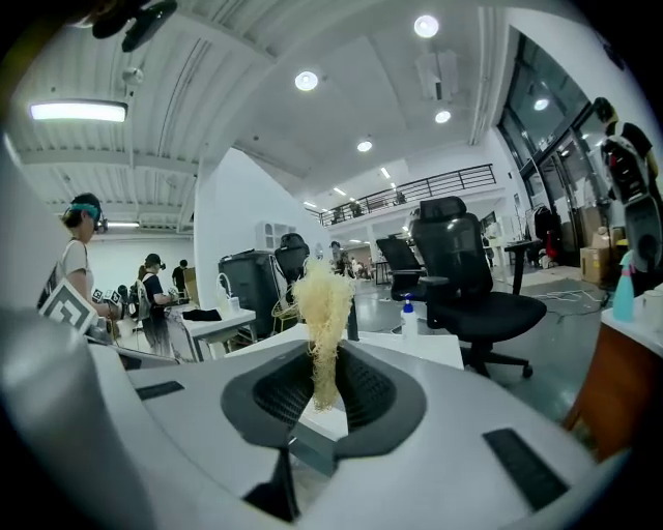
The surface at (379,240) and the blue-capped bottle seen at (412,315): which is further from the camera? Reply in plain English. Between the surface at (379,240) and the blue-capped bottle seen at (412,315), the more distant from the lens is the surface at (379,240).
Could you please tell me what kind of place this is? A large indoor workspace
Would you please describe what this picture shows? A gripper's dark jaws are around a pale yellow, stringy bundle, with office chairs, tables and several people in the background.
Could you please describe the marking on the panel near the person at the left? It has a black-and-white geometric pattern of square, angular shapes.
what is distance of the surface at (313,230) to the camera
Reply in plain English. The surface at (313,230) sits 4.57 m from the camera.
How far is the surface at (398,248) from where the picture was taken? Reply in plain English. Relative to the camera, the surface at (398,248) sits at a depth of 1.51 m.
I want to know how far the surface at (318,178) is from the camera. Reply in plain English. The z-distance from the camera to the surface at (318,178) is 6.72 m.
